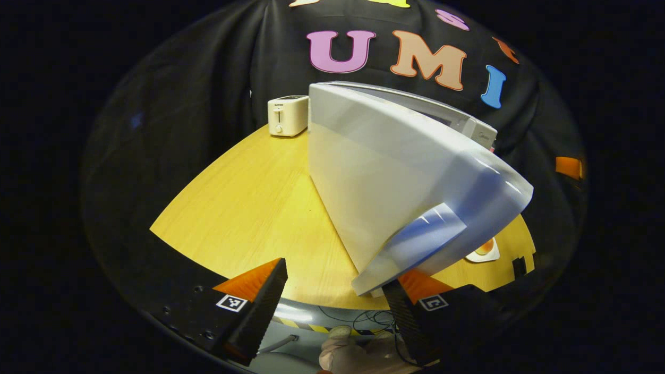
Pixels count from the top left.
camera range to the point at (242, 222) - 11.3 in
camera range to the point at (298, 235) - 11.2 in
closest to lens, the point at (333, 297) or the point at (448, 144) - the point at (448, 144)
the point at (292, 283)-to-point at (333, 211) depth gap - 2.6 in
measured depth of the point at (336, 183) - 9.2 in
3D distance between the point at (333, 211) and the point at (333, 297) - 6.1 in
